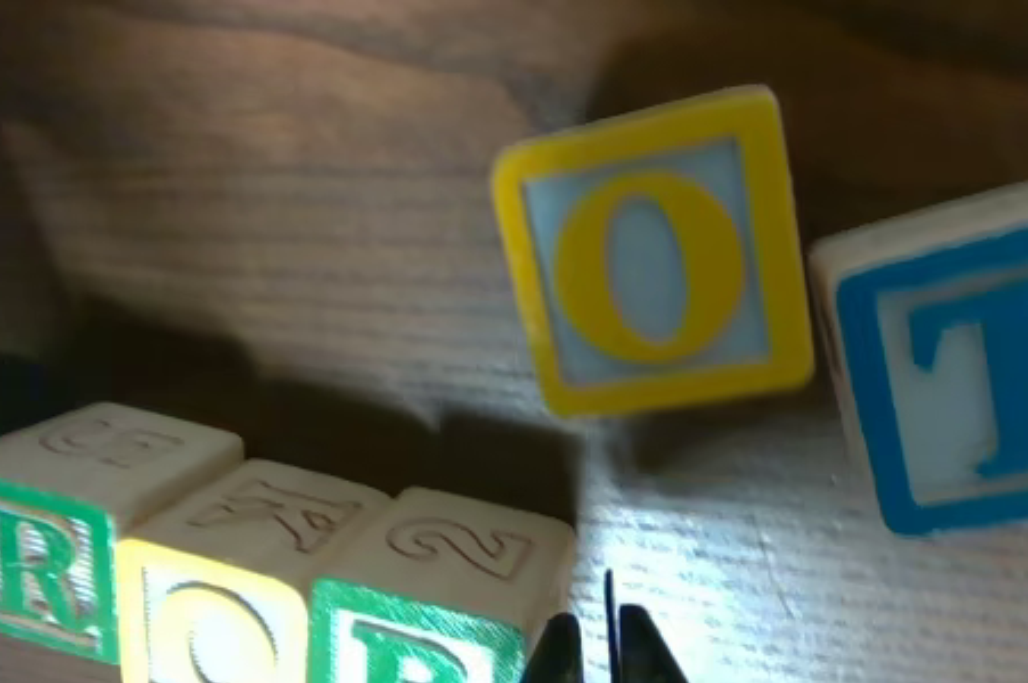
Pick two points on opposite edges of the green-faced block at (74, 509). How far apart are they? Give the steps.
Physical size ~ 4.0 cm
Endpoints: (37, 641), (105, 404)
Size in the image = sqrt((105 - 37)**2 + (641 - 404)**2) = 247 px
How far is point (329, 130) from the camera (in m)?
0.111
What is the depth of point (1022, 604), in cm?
10.9
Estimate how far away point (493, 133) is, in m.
0.106
